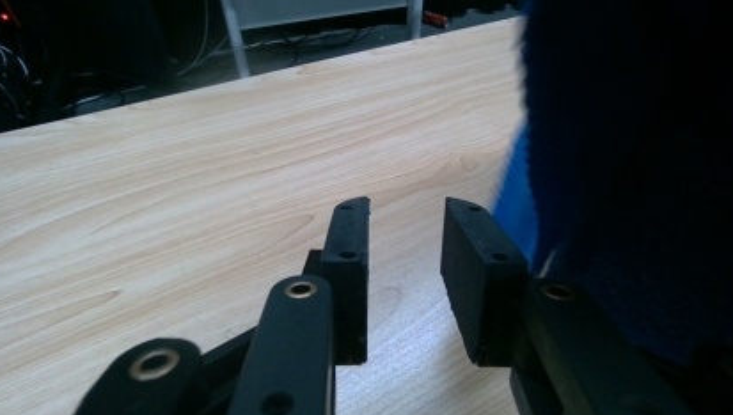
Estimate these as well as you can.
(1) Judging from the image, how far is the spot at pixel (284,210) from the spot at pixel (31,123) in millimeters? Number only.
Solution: 1420
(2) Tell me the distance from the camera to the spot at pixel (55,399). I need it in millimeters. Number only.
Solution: 147
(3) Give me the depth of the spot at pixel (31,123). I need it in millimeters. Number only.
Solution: 1195
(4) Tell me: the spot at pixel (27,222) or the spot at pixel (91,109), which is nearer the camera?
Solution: spot at pixel (27,222)
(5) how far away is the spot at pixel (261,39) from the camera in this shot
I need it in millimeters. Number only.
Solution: 1836
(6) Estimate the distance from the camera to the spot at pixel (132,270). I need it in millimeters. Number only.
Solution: 188
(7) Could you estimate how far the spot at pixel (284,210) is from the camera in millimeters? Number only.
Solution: 216
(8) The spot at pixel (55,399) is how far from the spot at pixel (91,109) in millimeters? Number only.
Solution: 1674
